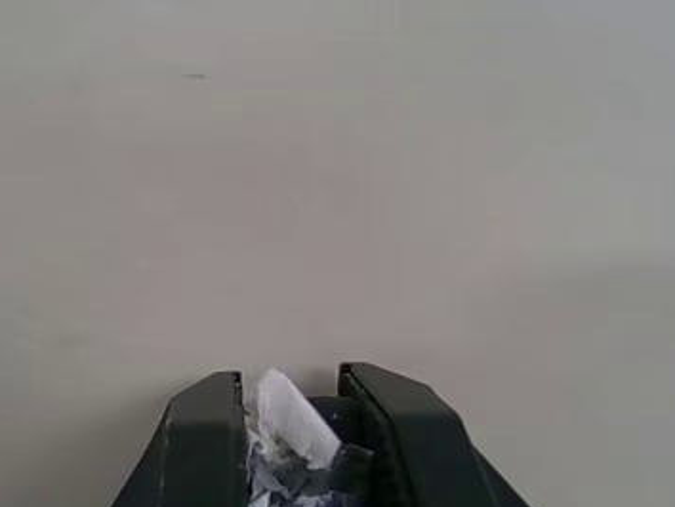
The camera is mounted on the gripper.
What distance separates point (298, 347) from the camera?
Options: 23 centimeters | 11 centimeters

11 centimeters

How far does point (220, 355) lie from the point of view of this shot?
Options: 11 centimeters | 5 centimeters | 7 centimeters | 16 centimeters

11 centimeters

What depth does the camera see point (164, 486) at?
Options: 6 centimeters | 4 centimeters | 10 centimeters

6 centimeters

